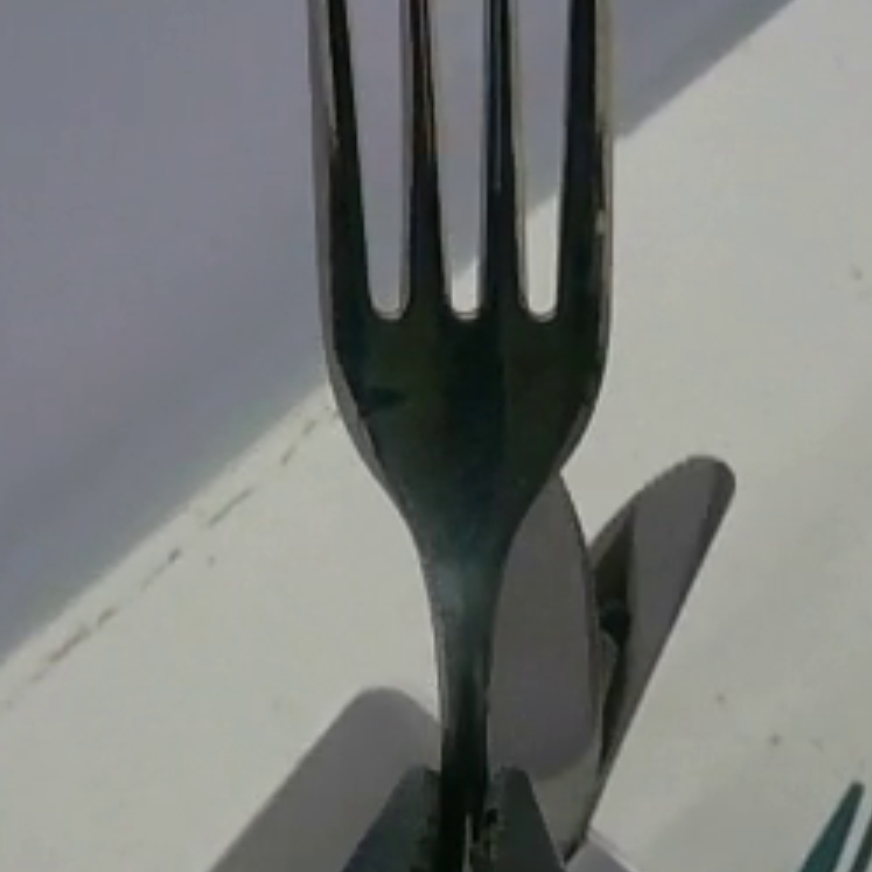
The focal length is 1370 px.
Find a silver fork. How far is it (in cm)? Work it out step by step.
Pixel: (460, 404)
Edges: (327, 342), (603, 335)
Apparent size = √((603 - 327)² + (342 - 335)²) = 276 px
Real size ≈ 2.6 cm
Depth = focal length × real size / apparent size = 1370 × 2.6 / 276 = 12.9 cm
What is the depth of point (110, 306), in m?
0.464
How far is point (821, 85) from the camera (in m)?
0.486
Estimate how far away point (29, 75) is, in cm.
39.9
